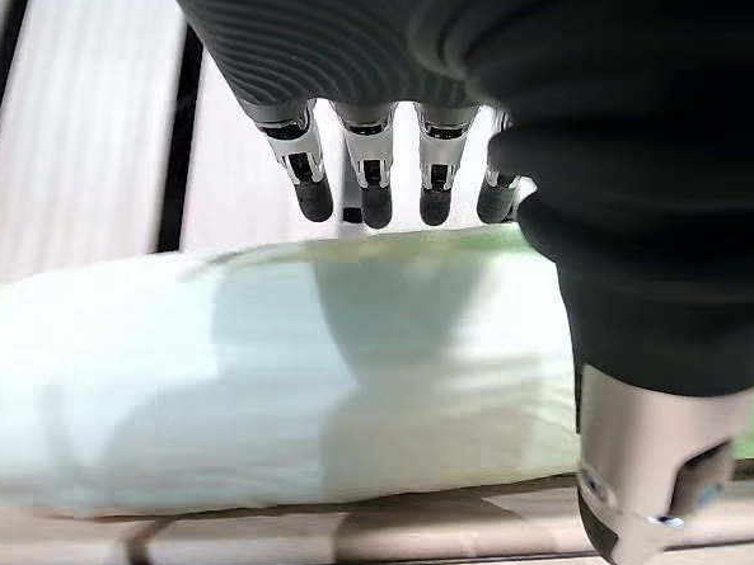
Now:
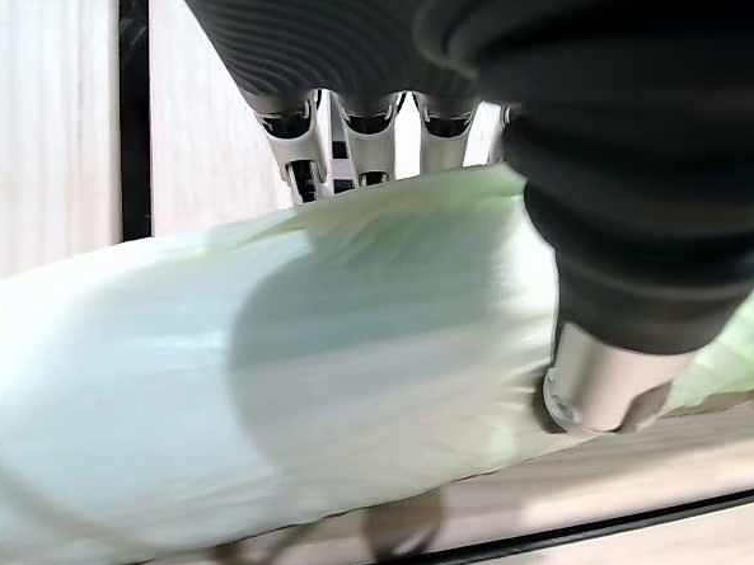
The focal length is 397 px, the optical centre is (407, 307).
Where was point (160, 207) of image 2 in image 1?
[189, 235]
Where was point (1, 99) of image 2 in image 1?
[72, 145]
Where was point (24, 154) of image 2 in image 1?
[83, 189]
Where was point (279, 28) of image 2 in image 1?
on the gripper
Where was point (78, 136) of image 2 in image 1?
[129, 177]
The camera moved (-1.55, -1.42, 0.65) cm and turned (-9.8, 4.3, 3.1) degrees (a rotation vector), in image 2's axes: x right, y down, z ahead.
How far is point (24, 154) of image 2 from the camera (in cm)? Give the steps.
Same point in image 1: (83, 189)
Lens distortion: small
Without the rotation = (83, 189) rotated by (9.8, -4.3, -3.1) degrees = (-4, 120)
Disparity in y = 120 - 154 = -34 px
Pixels from centre = 120 - 307 = -187 px
Depth = (focal length · move down - pixels from centre · move ahead) / disparity = (397 · (-1.42) - (-187) · 0.65) / (-34) = (-563.74 - (-121.55)) / (-34) = -442.19 / (-34) = 13.0 cm
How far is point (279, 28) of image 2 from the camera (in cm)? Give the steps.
Same point in image 1: it moves with the camera, so can't triangulate
Depth ≈ 6.9 cm
